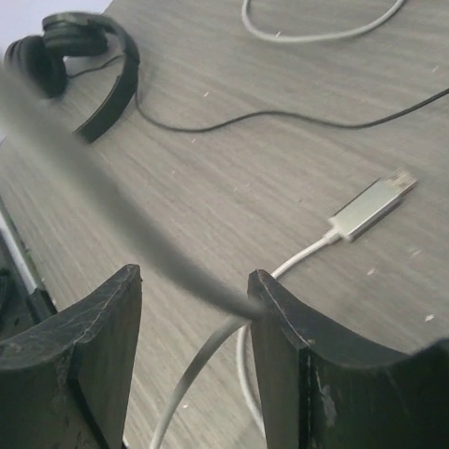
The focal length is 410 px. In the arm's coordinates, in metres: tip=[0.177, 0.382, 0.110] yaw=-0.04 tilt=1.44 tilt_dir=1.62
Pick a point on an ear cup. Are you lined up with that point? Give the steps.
Ear cup: at (31, 61)
Going straight down, the gripper lands at: (290, 339)
Error right in the picture ≈ -0.232 m
Error up in the picture ≈ 0.321 m
Picture right, in the arm's axes = (cos(yaw), sin(yaw)) = (cos(-0.04), sin(-0.04)) = (0.999, -0.040)
Picture up, in the arm's axes = (-sin(yaw), cos(yaw)) = (0.040, 0.999)
Move = error right × picture right + error up × picture up = -0.232 × (0.999, -0.040) + 0.321 × (0.040, 0.999) = (-0.219, 0.330) m
Target = tip + move = (0.177, 0.382) + (-0.219, 0.330) = (-0.042, 0.712) m
Distance to move = √((-0.219)² + 0.330²) = 0.396 m
Lined up (within 0.02 m)? 0.396 ≥ 0.02, so no
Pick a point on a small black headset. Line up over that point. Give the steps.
Small black headset: at (75, 30)
Going straight down, the gripper lands at: (290, 339)
Error right in the picture ≈ -0.172 m
Error up in the picture ≈ 0.333 m
Picture right, in the arm's axes = (cos(yaw), sin(yaw)) = (cos(-0.04), sin(-0.04)) = (0.999, -0.040)
Picture up, in the arm's axes = (-sin(yaw), cos(yaw)) = (0.040, 0.999)
Move = error right × picture right + error up × picture up = -0.172 × (0.999, -0.040) + 0.333 × (0.040, 0.999) = (-0.159, 0.340) m
Target = tip + move = (0.177, 0.382) + (-0.159, 0.340) = (0.018, 0.722) m
Distance to move = √((-0.159)² + 0.340²) = 0.375 m
Already lined up (within 0.02 m)? 0.375 ≥ 0.02, so no
